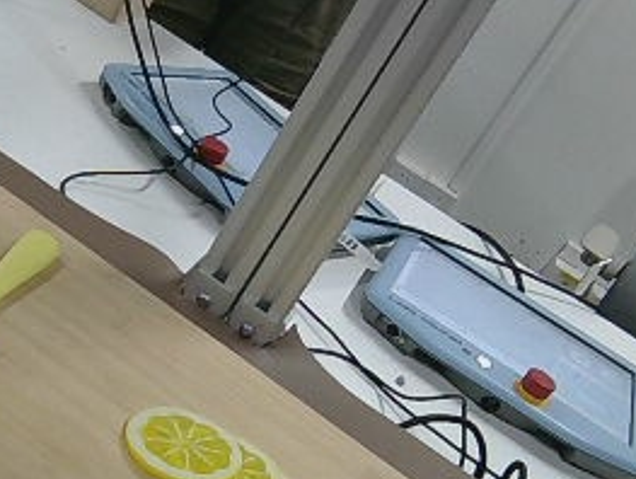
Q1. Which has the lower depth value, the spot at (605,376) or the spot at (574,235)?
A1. spot at (605,376)

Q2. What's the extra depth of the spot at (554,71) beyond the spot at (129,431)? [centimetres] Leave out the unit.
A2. 197.7

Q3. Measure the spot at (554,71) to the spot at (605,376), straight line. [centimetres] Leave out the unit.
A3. 147.1

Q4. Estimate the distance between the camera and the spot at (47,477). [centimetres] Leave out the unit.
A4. 48.2

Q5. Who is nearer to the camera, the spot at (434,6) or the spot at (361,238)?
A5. spot at (434,6)

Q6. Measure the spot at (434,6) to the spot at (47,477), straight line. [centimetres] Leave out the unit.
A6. 31.4

